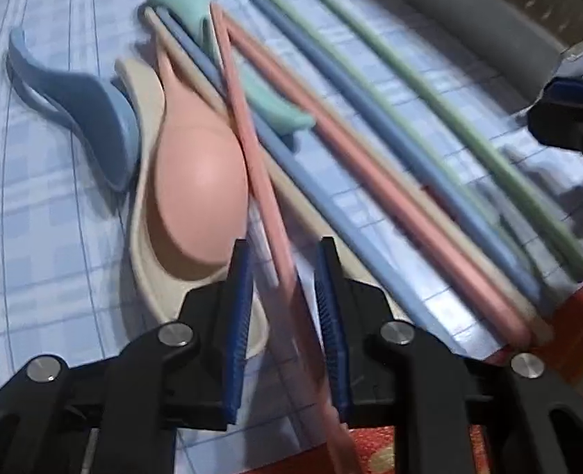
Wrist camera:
As far as I can tell, the spot at (99, 249) is 145 millimeters from the camera.
The spot at (158, 260) and the spot at (251, 374) sit about 46 millimeters from each other.
The distance from the camera to the spot at (393, 82) is 195 millimeters.
Looking at the spot at (251, 374) and the spot at (26, 442), what sits nearer the lens is the spot at (26, 442).
The spot at (158, 260) sits 131 millimeters from the camera.
The camera is separated from the spot at (143, 140) by 143 millimeters.
The distance from the spot at (529, 314) to the spot at (99, 249) is 157 millimeters.
The range from the camera to the spot at (529, 314) is 138 millimeters.
